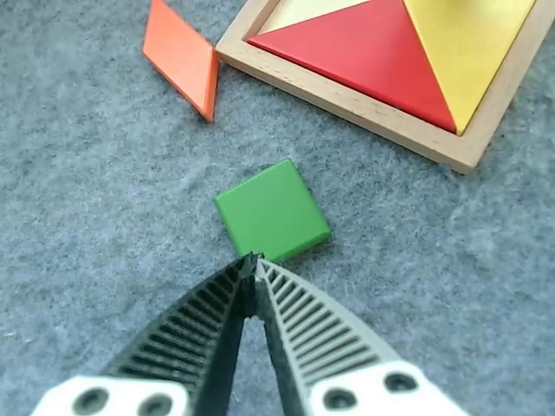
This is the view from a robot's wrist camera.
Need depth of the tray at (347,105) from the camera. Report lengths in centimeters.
16.0

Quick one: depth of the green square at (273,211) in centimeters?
15.1

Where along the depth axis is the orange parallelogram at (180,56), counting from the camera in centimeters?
17.9

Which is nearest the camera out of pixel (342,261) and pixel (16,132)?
pixel (342,261)

